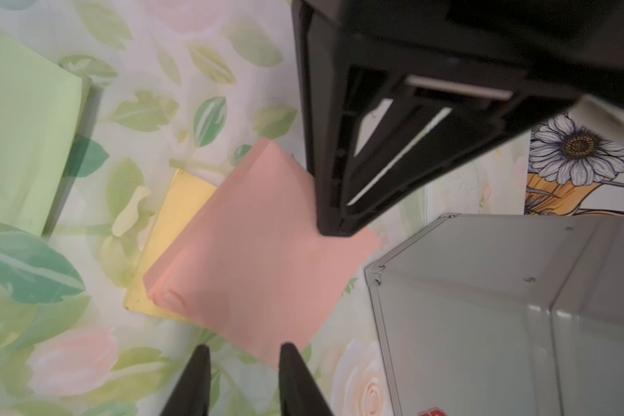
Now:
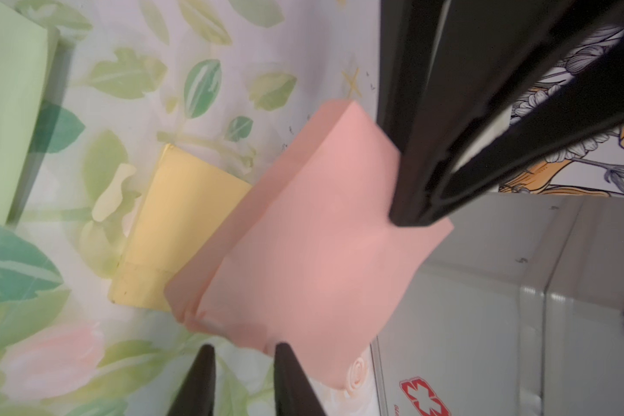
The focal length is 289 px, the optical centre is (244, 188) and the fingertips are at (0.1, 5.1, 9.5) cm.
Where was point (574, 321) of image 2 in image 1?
[583, 339]
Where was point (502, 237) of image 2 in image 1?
[512, 257]
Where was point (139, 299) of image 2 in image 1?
[150, 307]
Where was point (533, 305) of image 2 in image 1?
[541, 324]
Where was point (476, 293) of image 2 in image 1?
[485, 314]
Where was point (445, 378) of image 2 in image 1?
[463, 408]
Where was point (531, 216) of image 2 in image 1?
[547, 237]
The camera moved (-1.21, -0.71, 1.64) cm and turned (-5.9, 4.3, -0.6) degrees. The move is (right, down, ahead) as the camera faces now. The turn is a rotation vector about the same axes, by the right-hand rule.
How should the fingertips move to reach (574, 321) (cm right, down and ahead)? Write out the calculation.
Same point in image 1: (583, 339)
Lens distortion: small
Corrected for the turn = (583, 339) rotated by (5.9, -4.3, 0.6) degrees = (521, 296)
Disparity in x = 521 - 574 = -53 px
Pixels from centre = 521 - 244 = 277 px
Depth = (focal length * move right - pixels from centre * move ahead) / disparity = (289 * (-1.21) - 277 * 1.64) / (-53) = (-349.69 - 454.28) / (-53) = -803.97 / (-53) = 15.2 cm
Right of the camera ≈ 17.4 cm
Down from the camera ≈ 6.5 cm
From the fingertips = (right, down, depth) - fingertips = (17.4, 6.5, 15.2) - (0.1, 5.1, 9.5) = (17.3, 1.4, 5.7) cm
Between the fingers? no
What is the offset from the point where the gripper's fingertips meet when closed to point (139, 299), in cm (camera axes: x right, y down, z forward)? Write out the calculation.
Same point in image 1: (150, 307)
Lens distortion: small
Corrected for the turn = (150, 307) rotated by (5.9, -4.3, 0.6) degrees = (128, 275)
Disparity in y = 275 - 299 = -24 px
Pixels from centre = 275 - 188 = 87 px
Depth = (focal length * move down - pixels from centre * move ahead) / disparity = (289 * (-0.71) - 87 * 1.64) / (-24) = (-205.19 - 142.68) / (-24) = -347.87 / (-24) = 14.5 cm
Right of the camera ≈ -5.3 cm
Down from the camera ≈ 5.1 cm
From the fingertips = (right, down, depth) - fingertips = (-5.3, 5.1, 14.5) - (0.1, 5.1, 9.5) = (-5.4, 0.0, 5.0) cm
Between the fingers? no
